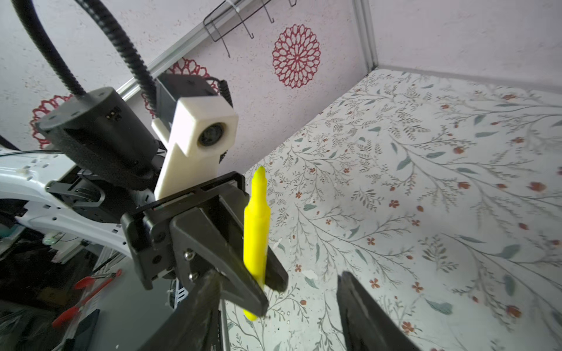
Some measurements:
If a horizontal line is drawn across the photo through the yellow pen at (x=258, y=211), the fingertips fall below it.
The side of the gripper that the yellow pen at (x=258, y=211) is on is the left.
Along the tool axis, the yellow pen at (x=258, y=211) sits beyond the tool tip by 2.3 centimetres.
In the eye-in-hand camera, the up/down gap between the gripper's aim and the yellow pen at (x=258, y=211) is 2.3 centimetres up.
